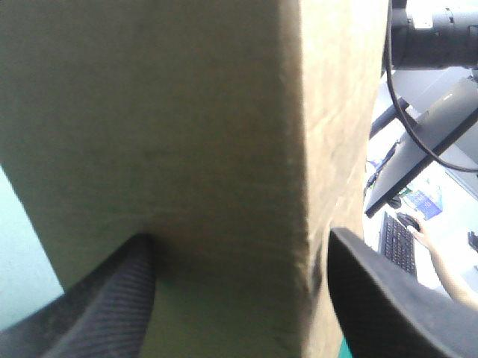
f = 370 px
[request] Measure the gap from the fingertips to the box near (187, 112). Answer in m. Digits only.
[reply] 0.053
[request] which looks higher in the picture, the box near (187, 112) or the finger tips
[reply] the box near (187, 112)
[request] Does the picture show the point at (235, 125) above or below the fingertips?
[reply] above
